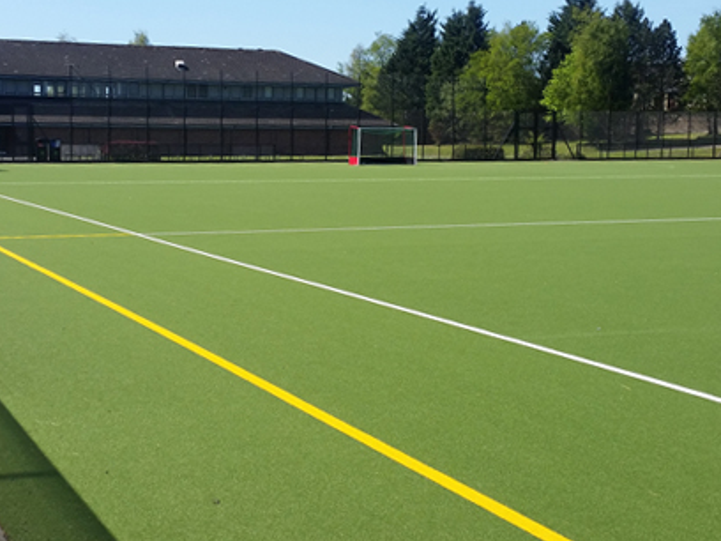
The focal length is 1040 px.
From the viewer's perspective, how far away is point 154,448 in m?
5.67

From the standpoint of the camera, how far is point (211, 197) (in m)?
25.7

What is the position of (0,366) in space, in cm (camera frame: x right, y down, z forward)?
(-261, 70, 747)

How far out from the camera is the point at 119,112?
67967mm

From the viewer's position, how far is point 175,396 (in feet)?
22.0

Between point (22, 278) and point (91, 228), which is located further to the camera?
point (91, 228)

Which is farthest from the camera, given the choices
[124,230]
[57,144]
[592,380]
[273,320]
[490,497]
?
[57,144]

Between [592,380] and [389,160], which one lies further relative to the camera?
[389,160]

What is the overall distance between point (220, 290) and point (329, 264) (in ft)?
8.28

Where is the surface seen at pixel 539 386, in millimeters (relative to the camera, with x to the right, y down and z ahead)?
(1212, 783, 7195)

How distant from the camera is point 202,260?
1337 cm

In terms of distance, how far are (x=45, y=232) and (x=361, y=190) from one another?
46.0 feet

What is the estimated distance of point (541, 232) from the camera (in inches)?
692

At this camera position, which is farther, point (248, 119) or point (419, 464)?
point (248, 119)

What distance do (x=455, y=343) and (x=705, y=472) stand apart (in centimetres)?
320

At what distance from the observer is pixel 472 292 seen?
11.1 m

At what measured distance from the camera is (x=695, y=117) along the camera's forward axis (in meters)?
65.5

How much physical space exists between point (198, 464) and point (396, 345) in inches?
125

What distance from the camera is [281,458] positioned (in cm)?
553

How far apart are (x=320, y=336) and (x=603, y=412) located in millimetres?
2796

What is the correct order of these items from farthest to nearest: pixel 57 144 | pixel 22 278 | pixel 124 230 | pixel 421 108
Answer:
pixel 421 108 → pixel 57 144 → pixel 124 230 → pixel 22 278

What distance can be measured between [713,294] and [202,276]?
220 inches

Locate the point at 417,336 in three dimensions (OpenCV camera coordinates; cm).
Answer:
(47, 55, 871)
